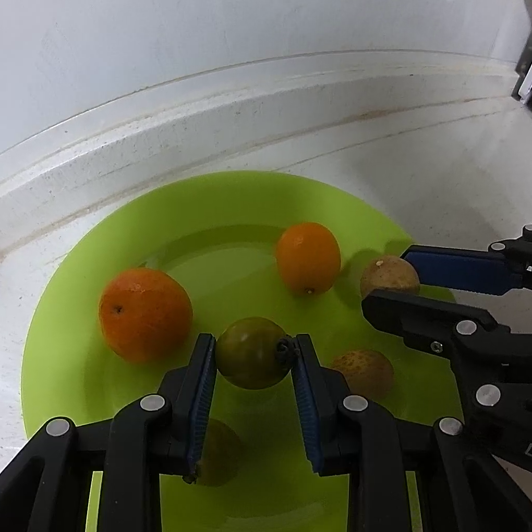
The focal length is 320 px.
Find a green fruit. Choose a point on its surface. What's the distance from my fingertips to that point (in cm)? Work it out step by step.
Where the fingertips would meet: pixel (252, 345), depth ≈ 13.1 cm
Green fruit: pixel (246, 360), depth ≈ 10.3 cm
Ahead = object depth - fingertip depth = 10.3 - 13.1 = -2.8 cm
Right of the fingertips ≈ -0.2 cm
Down from the fingertips ≈ -0.2 cm
Straight-line distance = √(ahead² + right² + down²) = √((-2.8)² + (-0.2)² + (-0.2)²) = 2.8 cm
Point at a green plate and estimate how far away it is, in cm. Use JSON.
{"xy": [276, 525], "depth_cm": 10.2}
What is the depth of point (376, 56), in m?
0.218
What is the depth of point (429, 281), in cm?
13.4
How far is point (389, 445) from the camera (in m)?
0.060
